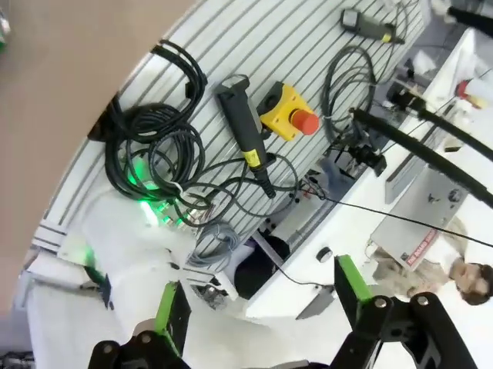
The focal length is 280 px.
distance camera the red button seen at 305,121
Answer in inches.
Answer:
That's 17.7 in.
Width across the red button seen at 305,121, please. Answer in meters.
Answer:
I'd put it at 0.048 m.
